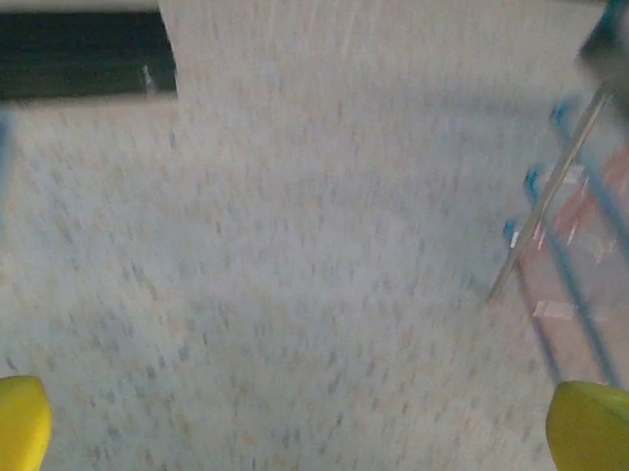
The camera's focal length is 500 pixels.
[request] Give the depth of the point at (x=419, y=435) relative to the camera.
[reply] 17.2cm
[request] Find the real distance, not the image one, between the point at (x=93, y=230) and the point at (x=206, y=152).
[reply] 6.7cm
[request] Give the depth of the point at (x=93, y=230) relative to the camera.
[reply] 19.6cm
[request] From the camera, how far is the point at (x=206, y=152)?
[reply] 23.7cm
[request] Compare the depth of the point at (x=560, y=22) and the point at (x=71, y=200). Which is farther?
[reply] the point at (x=560, y=22)
